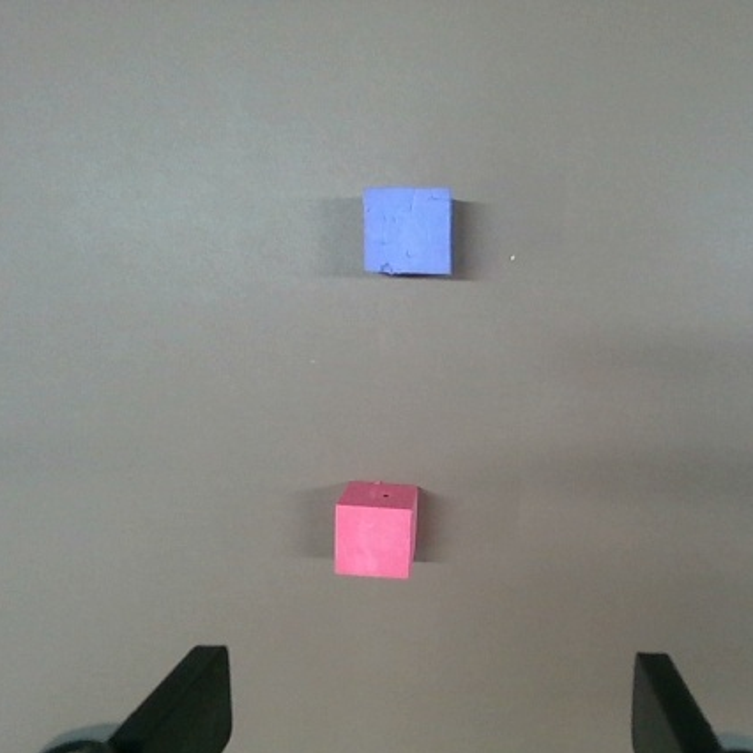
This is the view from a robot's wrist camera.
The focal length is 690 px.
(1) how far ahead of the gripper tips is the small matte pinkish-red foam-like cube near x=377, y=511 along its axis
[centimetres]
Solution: 37.0 cm
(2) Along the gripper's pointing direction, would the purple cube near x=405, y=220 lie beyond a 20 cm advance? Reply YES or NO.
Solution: YES
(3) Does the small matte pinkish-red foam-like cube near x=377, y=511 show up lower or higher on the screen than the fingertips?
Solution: higher
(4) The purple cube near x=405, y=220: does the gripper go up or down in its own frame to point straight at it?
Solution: up
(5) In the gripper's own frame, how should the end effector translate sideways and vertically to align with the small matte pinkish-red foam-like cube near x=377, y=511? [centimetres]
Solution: 6.7 cm left, then 3.3 cm down
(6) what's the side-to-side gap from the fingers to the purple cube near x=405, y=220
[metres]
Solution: 0.040 m left
